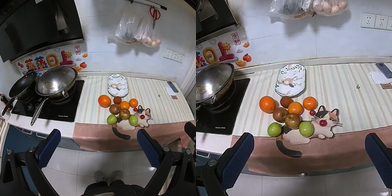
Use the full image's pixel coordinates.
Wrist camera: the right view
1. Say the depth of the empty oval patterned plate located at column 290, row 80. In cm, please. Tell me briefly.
Close to 73.6 cm.
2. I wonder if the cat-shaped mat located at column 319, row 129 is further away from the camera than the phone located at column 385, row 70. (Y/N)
N
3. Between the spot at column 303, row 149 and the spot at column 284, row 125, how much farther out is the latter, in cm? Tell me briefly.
About 8.6 cm.
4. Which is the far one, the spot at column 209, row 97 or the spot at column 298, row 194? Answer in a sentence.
The spot at column 298, row 194 sits farther back.
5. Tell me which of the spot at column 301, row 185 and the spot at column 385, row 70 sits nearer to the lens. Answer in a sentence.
The spot at column 385, row 70 is closest.
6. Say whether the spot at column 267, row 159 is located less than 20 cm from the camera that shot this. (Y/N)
N
